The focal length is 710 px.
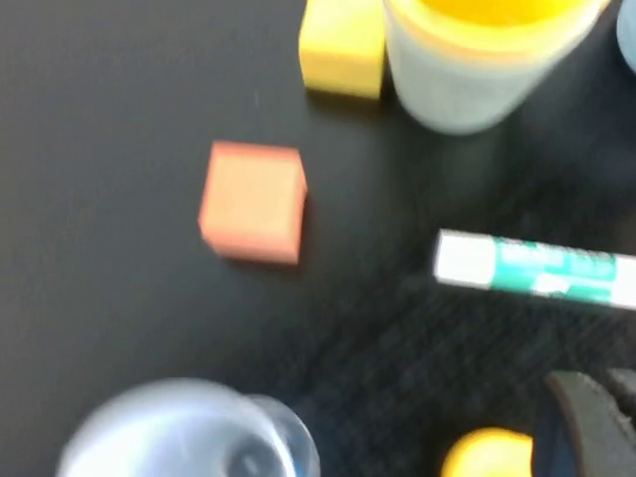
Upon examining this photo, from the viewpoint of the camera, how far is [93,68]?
361 millimetres

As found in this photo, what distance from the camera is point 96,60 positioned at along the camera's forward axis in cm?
36.2

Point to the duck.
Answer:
(489, 476)

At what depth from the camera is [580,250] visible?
0.316 meters

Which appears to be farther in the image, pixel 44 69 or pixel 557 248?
pixel 44 69

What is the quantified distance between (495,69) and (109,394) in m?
0.204

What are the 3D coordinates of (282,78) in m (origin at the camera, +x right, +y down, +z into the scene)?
(-0.017, -0.079, 0.352)

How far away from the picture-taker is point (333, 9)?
30.7cm

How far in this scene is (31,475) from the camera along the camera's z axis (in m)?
0.298

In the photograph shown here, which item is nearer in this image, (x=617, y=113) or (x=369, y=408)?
(x=369, y=408)

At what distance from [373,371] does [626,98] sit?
17.6cm

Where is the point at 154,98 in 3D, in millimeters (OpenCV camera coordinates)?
(-80, -69, 353)

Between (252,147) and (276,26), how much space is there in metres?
0.067

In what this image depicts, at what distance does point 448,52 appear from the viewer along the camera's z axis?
0.776 ft

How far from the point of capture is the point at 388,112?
343 mm

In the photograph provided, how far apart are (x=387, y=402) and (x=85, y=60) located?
0.736 feet

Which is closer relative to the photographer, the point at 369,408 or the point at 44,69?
the point at 369,408

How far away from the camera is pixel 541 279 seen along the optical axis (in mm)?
299
